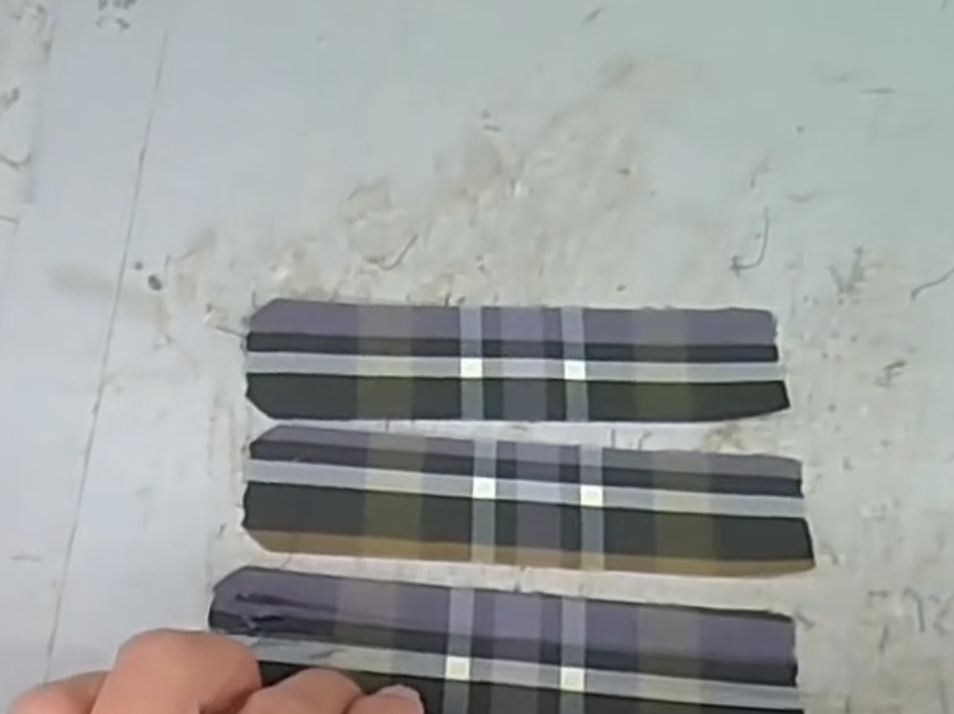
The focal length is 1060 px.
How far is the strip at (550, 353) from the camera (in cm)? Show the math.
Opposite edges: (244, 360), (780, 367)
True size ~ 14.3 cm
Size in the image = sqrt((780 - 244)**2 + (367 - 360)**2) = 536 px
Depth = focal length * true size / size in the image = 1060 * 14.3 / 536 = 28.3 cm
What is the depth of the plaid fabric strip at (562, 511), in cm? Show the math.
Opposite edges: (244, 486), (804, 518)
True size ~ 14.3 cm
Size in the image = sqrt((804 - 244)**2 + (518 - 486)**2) = 561 px
Depth = focal length * true size / size in the image = 1060 * 14.3 / 561 = 27.0 cm
